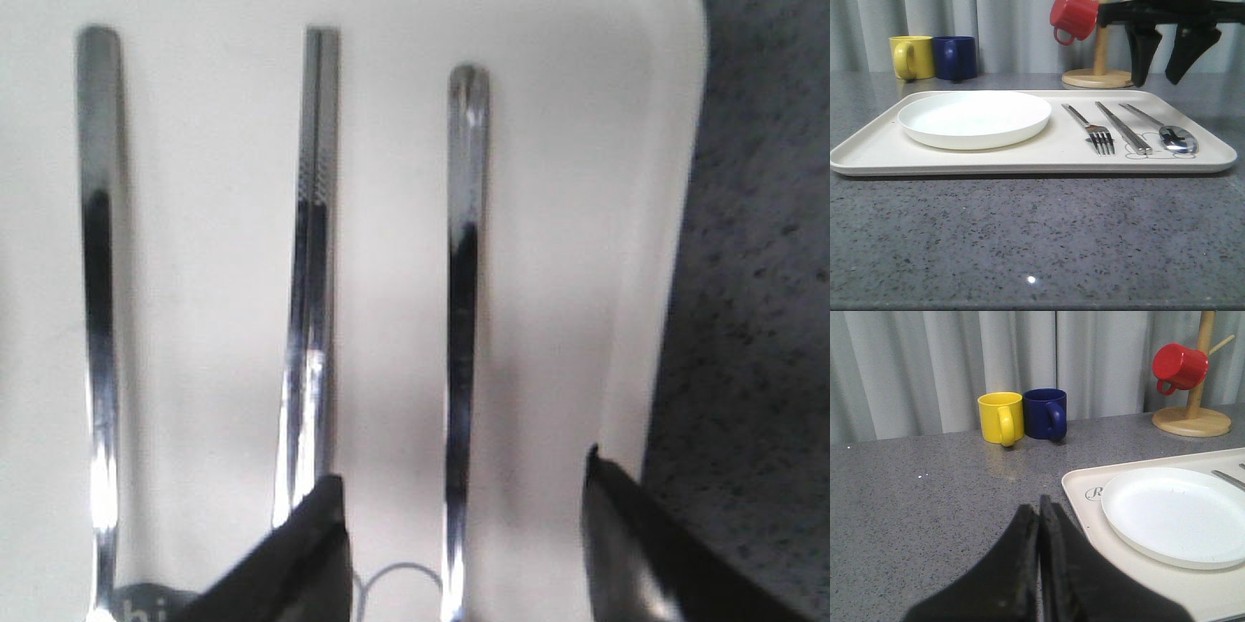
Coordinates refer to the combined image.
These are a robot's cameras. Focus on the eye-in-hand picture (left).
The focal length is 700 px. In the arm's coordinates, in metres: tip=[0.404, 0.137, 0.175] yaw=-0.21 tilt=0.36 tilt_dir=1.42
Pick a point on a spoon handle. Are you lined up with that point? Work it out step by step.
Spoon handle: at (460, 302)
Going straight down, the gripper lands at: (475, 454)
Gap right in the picture ≈ -0.003 m
Gap up in the picture ≈ 0.038 m
Picture right, in the arm's axes = (cos(yaw), sin(yaw)) = (cos(-0.21), sin(-0.21)) = (0.978, -0.208)
Picture up, in the arm's axes = (-sin(yaw), cos(yaw)) = (0.208, 0.978)
Move = gap right · picture right + gap up · picture up = -0.003 · (0.978, -0.208) + 0.038 · (0.208, 0.978) = (0.005, 0.038) m
Goal = tip + move = (0.404, 0.137) + (0.005, 0.038) = (0.409, 0.175) m
Distance to move = √(0.005² + 0.038²) = 0.038 m
Lined up (within 0.02 m)? 0.038 ≥ 0.02, so no
